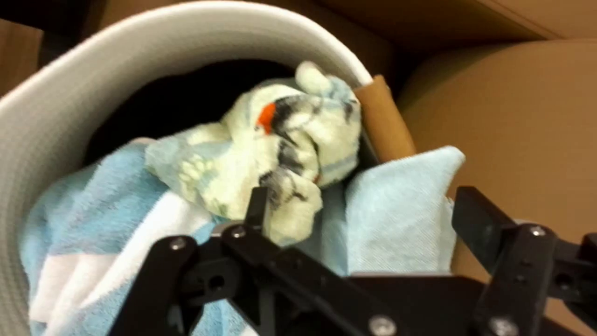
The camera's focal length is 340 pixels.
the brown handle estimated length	0.06 m
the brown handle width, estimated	0.03 m
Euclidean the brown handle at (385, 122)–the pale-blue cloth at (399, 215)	0.07 m
